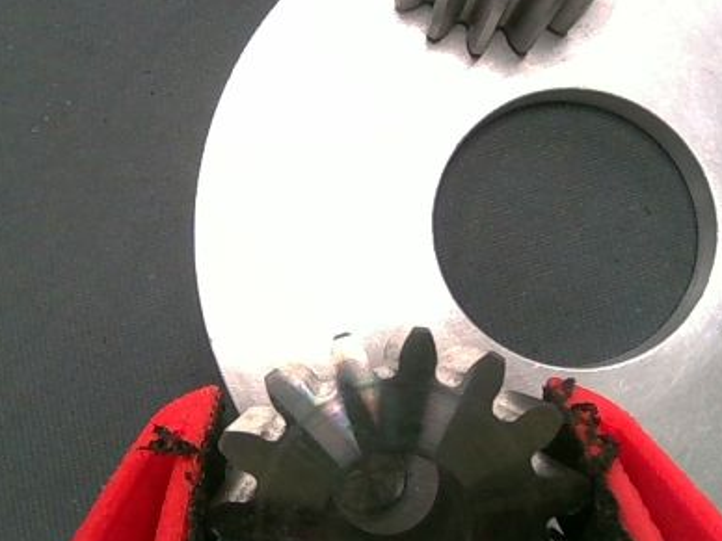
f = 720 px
Input: How far off is the point at column 687, row 283 from whoever took this picture? No need to be exact.
Output: It's 138 millimeters away.
Input: How much farther from the camera is the point at column 356, row 112 than the smaller gear at pixel column 401, row 467? No need to be exact.
Output: That's about 51 millimeters.
Input: At what distance from the camera does the point at column 609, row 214 appear? No need to be exact.
Output: Depth: 139 millimeters.
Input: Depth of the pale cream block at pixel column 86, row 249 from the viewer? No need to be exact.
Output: This photo doesn't show any pale cream block.
Input: Locate the round silver plate and estimate the distance from the camera (millimeters).
Output: column 335, row 157, 132 millimeters
